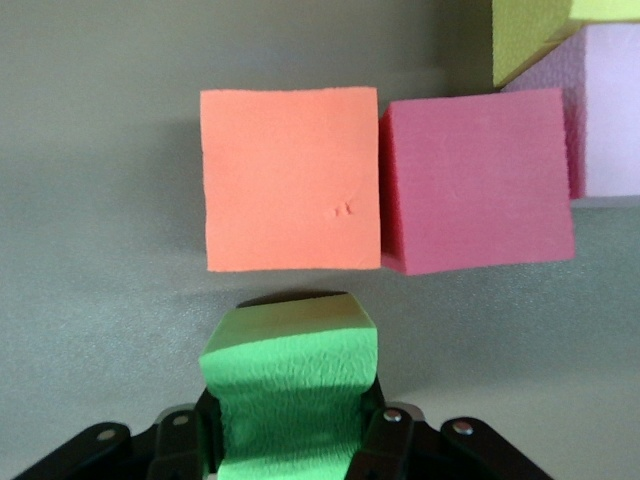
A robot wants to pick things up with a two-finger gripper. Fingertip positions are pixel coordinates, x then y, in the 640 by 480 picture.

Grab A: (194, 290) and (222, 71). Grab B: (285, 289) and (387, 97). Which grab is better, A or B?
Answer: B

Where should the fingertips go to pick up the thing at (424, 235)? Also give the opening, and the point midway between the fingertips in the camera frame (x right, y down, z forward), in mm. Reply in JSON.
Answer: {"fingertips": [[321, 288], [423, 96]], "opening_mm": 89, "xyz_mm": [21, -20, 158]}

